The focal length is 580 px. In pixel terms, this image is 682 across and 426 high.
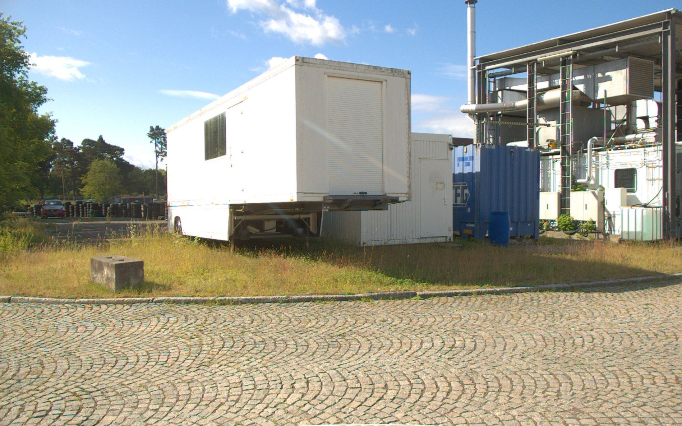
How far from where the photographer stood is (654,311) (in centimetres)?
791

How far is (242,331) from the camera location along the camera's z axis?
704 centimetres

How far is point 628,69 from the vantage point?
65.1ft

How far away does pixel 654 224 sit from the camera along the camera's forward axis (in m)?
17.9

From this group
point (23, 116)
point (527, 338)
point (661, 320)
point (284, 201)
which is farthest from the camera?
point (23, 116)

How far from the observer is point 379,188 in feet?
36.2

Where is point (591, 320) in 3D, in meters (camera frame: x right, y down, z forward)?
(3.20, 1.31, 7.39)

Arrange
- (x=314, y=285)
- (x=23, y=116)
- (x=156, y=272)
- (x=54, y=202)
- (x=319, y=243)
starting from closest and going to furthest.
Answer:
1. (x=314, y=285)
2. (x=156, y=272)
3. (x=319, y=243)
4. (x=23, y=116)
5. (x=54, y=202)

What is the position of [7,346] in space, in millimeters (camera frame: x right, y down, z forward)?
(-3732, 1422, 6527)

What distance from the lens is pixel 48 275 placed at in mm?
11115

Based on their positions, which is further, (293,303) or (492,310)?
(293,303)

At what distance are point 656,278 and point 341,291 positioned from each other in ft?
19.7

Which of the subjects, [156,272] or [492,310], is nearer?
[492,310]

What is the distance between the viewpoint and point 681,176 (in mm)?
18549

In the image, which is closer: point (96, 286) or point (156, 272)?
point (96, 286)

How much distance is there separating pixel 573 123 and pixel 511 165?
628 cm

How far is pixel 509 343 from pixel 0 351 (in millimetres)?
5542

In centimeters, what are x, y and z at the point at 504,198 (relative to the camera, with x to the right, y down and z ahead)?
(483, -42, 1712)

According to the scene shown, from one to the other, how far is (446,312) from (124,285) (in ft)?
17.2

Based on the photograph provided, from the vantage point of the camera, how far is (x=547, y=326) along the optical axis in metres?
7.04

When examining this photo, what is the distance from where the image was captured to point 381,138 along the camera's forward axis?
11.1 metres

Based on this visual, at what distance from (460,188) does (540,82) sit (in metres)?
8.21

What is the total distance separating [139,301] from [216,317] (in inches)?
69.5
